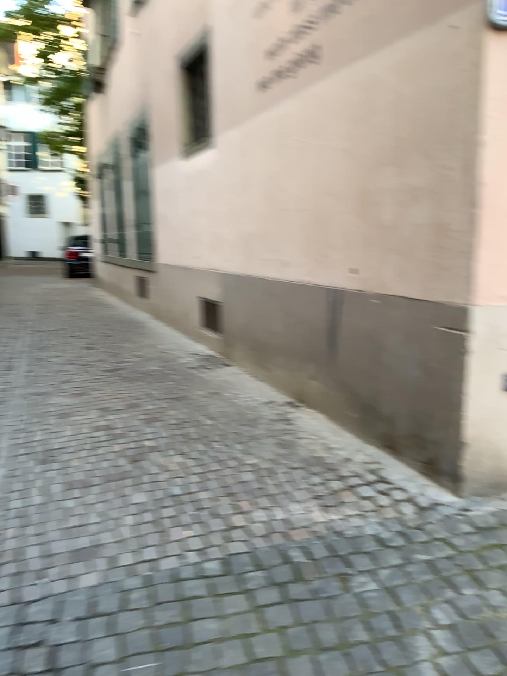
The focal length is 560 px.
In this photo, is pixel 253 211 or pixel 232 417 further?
pixel 253 211

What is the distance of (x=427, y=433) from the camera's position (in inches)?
116

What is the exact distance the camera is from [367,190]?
3.22 meters

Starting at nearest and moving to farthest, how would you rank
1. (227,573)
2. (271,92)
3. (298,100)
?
(227,573)
(298,100)
(271,92)

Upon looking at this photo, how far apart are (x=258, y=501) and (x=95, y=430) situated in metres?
1.49

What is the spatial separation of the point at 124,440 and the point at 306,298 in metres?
1.53

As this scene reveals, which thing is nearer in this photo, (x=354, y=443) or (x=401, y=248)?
(x=401, y=248)

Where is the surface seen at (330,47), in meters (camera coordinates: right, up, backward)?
(0.45, 1.63, -3.23)

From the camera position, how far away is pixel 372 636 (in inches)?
70.8

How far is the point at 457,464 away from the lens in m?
2.73

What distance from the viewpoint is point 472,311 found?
2.58 meters

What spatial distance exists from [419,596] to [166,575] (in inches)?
36.8

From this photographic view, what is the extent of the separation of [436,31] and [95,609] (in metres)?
2.82

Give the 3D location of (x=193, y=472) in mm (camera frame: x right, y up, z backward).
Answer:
(-326, -777, -3064)

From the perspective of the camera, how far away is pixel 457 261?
2607mm

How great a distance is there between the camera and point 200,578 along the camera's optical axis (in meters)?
2.13

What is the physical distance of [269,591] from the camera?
203cm

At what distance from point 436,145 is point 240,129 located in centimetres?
225

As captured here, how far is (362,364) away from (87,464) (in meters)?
1.70

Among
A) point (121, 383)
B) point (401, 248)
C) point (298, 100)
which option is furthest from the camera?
point (121, 383)

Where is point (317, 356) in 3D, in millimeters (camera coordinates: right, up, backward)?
(452, -182, -3932)

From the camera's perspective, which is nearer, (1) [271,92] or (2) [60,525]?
(2) [60,525]

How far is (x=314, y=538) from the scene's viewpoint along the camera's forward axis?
2375 mm
